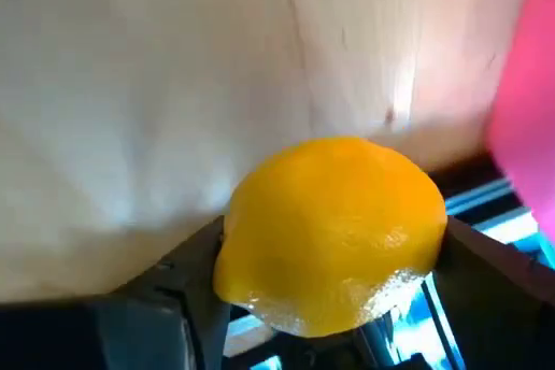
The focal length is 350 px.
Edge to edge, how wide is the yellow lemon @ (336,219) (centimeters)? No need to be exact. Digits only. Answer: 5
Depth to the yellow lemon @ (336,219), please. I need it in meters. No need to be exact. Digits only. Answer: 0.07
